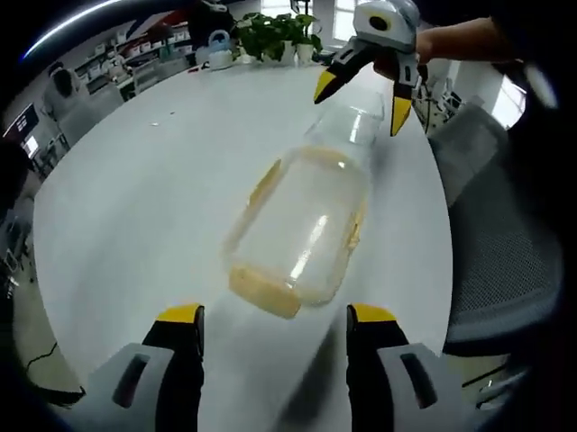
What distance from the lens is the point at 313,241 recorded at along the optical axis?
17.6 centimetres

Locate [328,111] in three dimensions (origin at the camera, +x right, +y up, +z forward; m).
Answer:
(0.090, 0.219, 0.341)

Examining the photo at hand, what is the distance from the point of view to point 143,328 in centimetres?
12.0

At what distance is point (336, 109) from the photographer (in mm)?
349

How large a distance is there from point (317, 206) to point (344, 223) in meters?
0.03

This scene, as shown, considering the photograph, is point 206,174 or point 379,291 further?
point 206,174

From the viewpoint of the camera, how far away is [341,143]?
0.27 m

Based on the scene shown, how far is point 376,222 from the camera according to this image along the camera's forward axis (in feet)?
0.62

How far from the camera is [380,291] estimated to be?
0.15 metres

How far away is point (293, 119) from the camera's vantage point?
31.0cm

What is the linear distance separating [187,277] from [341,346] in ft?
0.48

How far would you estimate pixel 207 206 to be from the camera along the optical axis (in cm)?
19.8

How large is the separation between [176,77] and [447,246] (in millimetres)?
1213

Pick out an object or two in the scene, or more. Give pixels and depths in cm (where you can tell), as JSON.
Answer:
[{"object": "grey mesh office chair", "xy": [505, 252]}, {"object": "round white table", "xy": [135, 198], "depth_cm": 20.7}]

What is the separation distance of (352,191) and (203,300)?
0.19 meters

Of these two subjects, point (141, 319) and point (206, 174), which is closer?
point (141, 319)

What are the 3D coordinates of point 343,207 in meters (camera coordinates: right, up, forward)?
(0.062, 0.012, 0.199)

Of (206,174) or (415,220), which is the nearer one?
(415,220)
